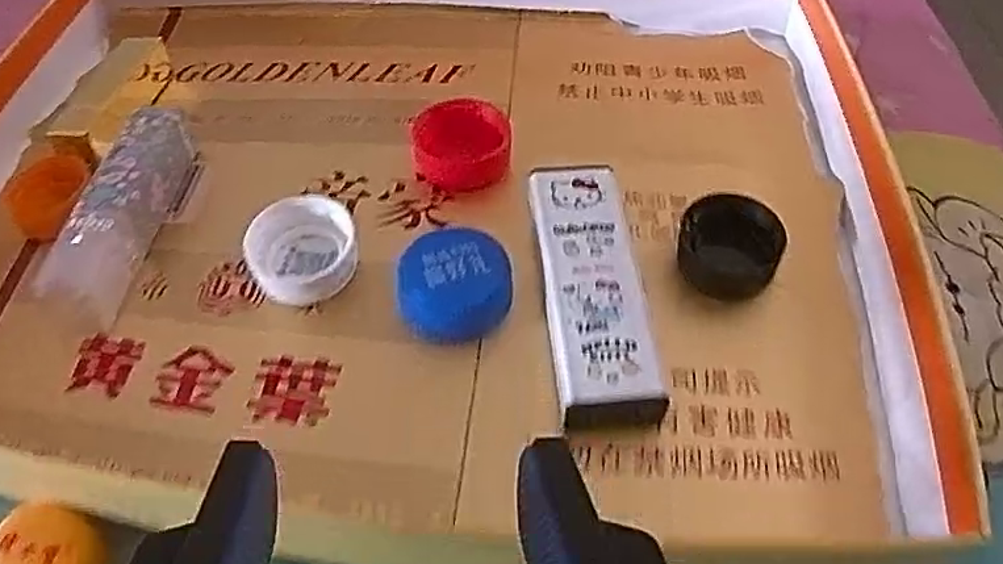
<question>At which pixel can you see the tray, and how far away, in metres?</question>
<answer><924, 333>, 0.163 meters</answer>
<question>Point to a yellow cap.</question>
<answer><44, 558></answer>
